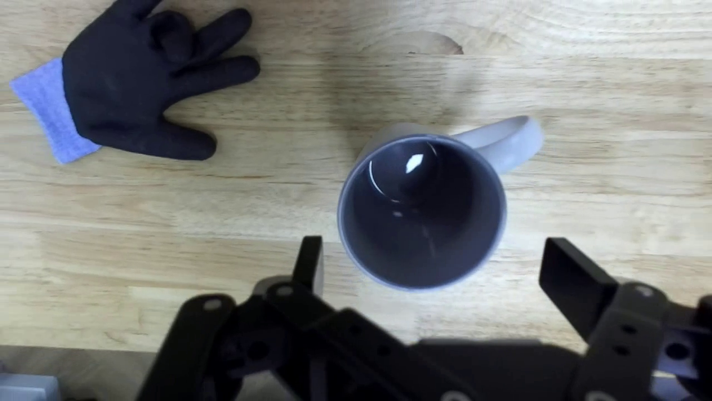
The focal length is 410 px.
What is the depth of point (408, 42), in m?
0.298
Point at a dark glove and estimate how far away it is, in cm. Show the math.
Location: (122, 83)
Edges: (63, 69), (232, 86)
Size in the image = sqrt((232 - 63)**2 + (86 - 69)**2) = 170 px
Physical size ~ 12.5 cm
Depth = focal length * physical size / size in the image = 410 * 12.5 / 170 = 30.1 cm
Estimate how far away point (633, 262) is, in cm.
34.1
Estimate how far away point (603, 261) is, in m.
0.342
